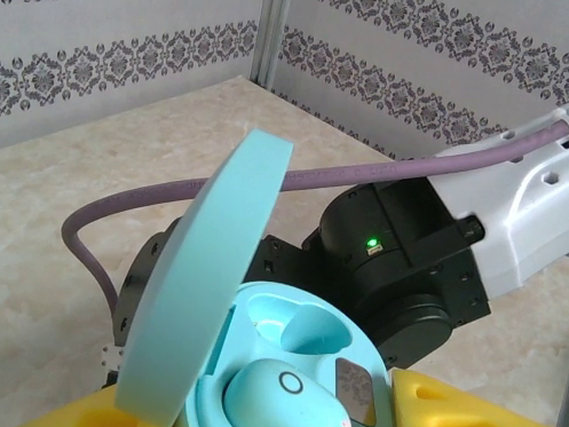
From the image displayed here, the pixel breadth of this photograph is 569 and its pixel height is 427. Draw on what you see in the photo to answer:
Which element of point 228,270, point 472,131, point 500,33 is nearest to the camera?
point 228,270

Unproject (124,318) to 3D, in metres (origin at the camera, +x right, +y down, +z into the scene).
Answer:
(-0.077, 0.050, 0.214)

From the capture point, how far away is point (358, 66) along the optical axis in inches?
33.15

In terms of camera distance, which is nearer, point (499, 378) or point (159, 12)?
point (499, 378)

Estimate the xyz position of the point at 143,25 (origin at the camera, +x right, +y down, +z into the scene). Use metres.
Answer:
(-0.213, -0.283, 0.688)

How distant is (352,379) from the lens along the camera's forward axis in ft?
0.285

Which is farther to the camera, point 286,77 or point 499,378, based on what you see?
point 286,77

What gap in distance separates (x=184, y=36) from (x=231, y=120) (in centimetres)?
16.0

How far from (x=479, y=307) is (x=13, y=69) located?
0.601 metres

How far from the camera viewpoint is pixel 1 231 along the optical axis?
1.564ft

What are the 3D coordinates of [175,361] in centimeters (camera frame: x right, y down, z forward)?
(-1.5, 2.1, 6.2)

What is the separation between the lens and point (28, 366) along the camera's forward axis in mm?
371

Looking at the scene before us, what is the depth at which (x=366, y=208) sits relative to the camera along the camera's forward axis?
0.222m

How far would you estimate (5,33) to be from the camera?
1.759 feet

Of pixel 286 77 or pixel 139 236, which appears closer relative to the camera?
pixel 139 236

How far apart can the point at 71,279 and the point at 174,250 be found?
43.8 centimetres

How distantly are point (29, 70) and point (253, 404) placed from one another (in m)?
0.643

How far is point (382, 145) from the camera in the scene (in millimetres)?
875

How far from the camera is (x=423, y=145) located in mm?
826

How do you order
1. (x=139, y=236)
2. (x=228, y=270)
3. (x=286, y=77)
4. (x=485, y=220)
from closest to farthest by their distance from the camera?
(x=228, y=270) < (x=485, y=220) < (x=139, y=236) < (x=286, y=77)

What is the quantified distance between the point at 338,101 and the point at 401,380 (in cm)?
85.4

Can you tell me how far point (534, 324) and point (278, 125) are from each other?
0.497m

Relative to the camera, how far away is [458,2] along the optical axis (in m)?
0.700
